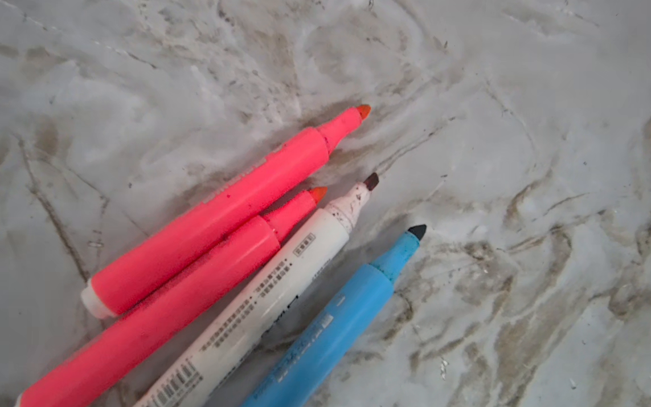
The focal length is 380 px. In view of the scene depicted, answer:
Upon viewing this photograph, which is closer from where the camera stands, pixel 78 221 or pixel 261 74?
pixel 78 221

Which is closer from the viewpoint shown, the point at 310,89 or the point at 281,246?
the point at 281,246

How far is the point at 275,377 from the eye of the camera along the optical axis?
12.4 cm

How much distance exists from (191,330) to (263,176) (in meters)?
0.057

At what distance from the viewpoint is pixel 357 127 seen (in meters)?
0.163

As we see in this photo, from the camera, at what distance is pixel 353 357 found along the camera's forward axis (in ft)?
0.460

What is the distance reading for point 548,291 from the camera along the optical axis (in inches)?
6.28

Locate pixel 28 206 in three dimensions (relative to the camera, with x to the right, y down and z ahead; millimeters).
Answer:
(-109, 1, 133)

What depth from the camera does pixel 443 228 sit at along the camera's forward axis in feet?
0.521

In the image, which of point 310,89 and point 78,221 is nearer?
point 78,221

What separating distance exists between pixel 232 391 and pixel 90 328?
0.176 feet

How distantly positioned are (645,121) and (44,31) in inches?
10.29

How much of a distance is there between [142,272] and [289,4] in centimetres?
12.2

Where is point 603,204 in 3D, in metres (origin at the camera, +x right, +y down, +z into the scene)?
(0.117, 0.001, 0.174)

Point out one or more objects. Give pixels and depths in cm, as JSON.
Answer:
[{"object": "pens", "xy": [167, 306], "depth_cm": 12.1}, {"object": "desk", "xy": [582, 108], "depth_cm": 18.4}, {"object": "blue pen", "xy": [322, 338], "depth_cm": 12.8}]

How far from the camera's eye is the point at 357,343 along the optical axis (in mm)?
142

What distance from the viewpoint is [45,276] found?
128 mm

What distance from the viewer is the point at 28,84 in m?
0.144
